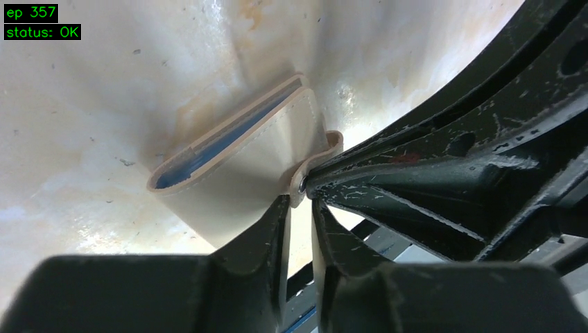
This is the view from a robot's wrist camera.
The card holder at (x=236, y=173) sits 4.2 cm from the gripper's fingertips.
